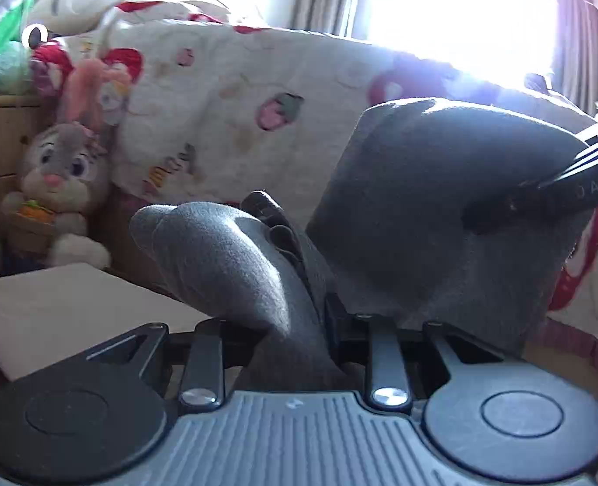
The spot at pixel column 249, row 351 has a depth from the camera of 10.0cm.
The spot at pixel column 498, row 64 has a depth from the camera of 168.2cm.
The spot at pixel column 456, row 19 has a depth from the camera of 185.9cm.
